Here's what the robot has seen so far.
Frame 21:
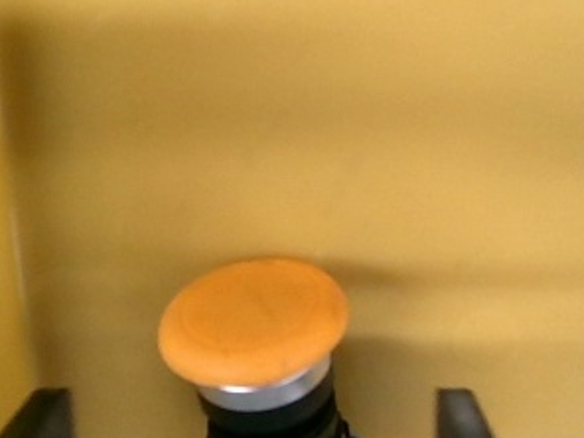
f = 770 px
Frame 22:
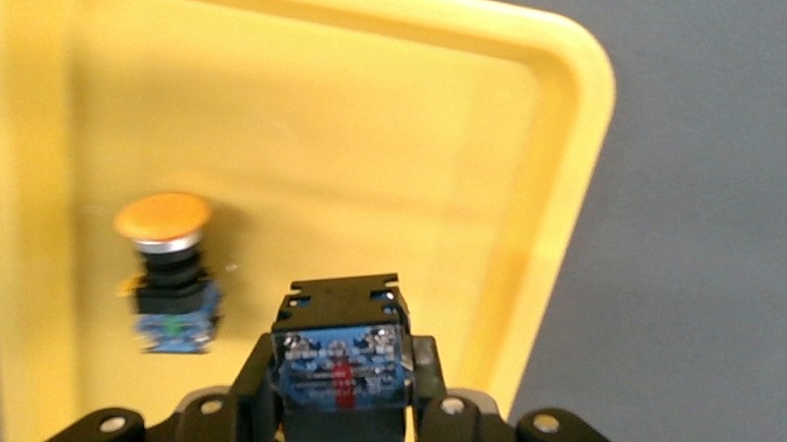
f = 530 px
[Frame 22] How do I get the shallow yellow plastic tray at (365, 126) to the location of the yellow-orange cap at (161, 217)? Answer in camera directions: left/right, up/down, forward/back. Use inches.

3.7 left, then 1.7 down, then 0.3 back

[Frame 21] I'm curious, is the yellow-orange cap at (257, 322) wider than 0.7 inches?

Yes

